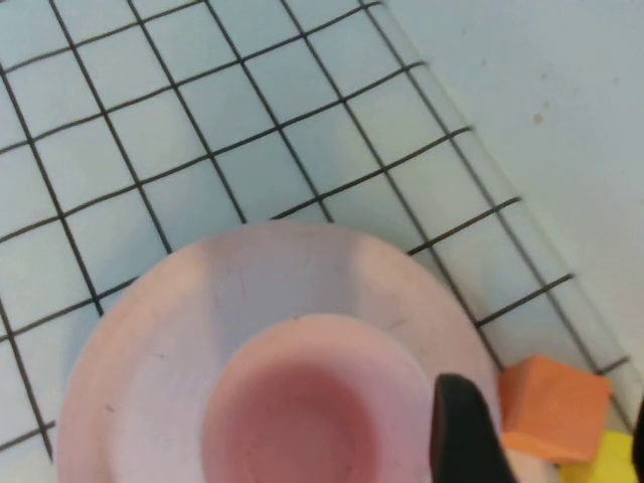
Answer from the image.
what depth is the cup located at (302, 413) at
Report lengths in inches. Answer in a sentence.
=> The estimated depth of the cup located at (302, 413) from the camera is 11.0 inches.
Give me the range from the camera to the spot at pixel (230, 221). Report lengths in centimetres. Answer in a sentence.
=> Along the camera's viewing axis, the spot at pixel (230, 221) is 31.5 centimetres out.
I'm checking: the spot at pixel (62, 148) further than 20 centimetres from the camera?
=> Yes.
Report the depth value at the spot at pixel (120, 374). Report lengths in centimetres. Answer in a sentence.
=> From the viewpoint of this photo, the spot at pixel (120, 374) is 27.5 centimetres away.
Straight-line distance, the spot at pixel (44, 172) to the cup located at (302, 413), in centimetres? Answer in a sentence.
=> The direct distance between the spot at pixel (44, 172) and the cup located at (302, 413) works out to 18.1 centimetres.
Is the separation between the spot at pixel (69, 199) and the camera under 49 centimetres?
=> Yes.
